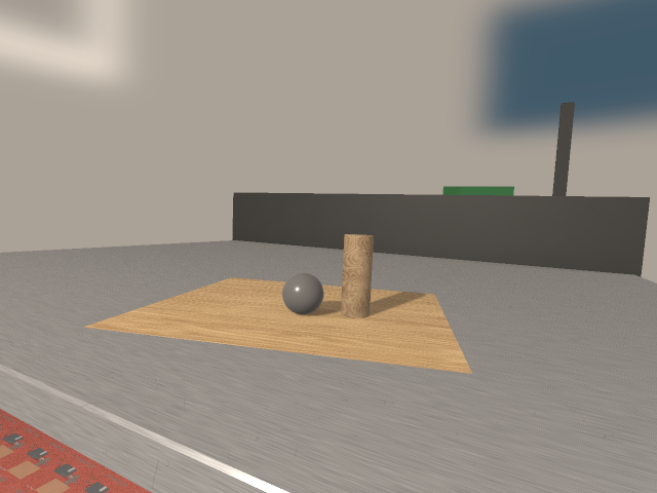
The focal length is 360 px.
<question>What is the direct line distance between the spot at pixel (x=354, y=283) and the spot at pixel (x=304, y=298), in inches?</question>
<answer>2.1</answer>
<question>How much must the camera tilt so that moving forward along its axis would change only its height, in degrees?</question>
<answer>85</answer>
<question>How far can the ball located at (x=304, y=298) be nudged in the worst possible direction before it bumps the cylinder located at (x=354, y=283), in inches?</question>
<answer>0.8</answer>
